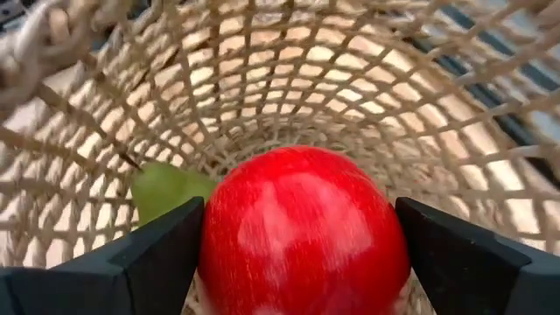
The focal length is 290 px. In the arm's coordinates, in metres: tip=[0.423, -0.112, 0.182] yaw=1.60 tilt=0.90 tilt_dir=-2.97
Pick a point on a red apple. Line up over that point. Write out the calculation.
Red apple: pixel (301, 232)
Where the gripper would land: (305, 208)
Gap right in the image: about 0.001 m
Gap up in the image: about -0.016 m
Image right, in the arm's axes = (cos(yaw), sin(yaw)) = (cos(1.60), sin(1.60)) = (-0.029, 1.000)
Image up, in the arm's axes = (-sin(yaw), cos(yaw)) = (-1.000, -0.029)
Move = gap right * image right + gap up * image up = 0.001 * (-0.029, 1.000) + (-0.016) * (-1.000, -0.029) = (0.016, 0.001) m
Goal = tip + move = (0.423, -0.112) + (0.016, 0.001) = (0.439, -0.111) m
Length of the move = sqrt(0.016^2 + 0.001^2) = 0.016 m
Already lined up (within 0.02 m)? 0.016 < 0.02, so yes
